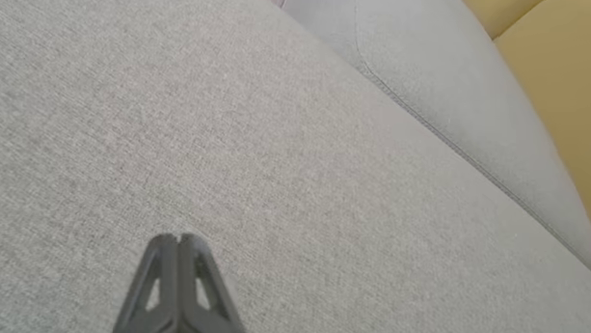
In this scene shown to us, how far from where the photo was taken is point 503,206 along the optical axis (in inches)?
18.33

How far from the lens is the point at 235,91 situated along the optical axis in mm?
266

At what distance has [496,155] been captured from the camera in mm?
732

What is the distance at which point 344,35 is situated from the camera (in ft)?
2.402

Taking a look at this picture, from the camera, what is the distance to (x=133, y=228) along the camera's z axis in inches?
6.53

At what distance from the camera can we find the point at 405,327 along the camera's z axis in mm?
240

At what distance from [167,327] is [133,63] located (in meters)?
0.178

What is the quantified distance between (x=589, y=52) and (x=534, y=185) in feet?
2.299

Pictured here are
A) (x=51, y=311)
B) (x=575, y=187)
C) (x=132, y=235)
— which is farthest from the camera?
(x=575, y=187)

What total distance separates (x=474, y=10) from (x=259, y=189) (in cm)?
184.5

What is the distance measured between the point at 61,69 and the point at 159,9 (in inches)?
3.85

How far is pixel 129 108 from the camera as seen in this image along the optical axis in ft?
0.655

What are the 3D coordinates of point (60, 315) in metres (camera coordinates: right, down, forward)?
(-0.072, 0.046, 0.131)

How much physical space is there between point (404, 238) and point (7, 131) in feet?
0.715

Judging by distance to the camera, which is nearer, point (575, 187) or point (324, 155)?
point (324, 155)

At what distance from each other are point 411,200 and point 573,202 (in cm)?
63.6

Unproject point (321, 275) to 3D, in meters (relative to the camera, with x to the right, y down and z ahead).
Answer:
(0.011, 0.050, 0.220)

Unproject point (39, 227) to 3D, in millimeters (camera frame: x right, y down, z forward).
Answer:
(-84, 20, 141)

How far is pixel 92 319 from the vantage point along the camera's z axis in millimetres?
137

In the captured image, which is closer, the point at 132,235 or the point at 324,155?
the point at 132,235

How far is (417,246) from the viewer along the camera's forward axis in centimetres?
29.2

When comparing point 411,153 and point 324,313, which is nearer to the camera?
point 324,313

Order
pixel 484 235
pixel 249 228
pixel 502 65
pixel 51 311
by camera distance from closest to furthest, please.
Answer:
1. pixel 51 311
2. pixel 249 228
3. pixel 484 235
4. pixel 502 65
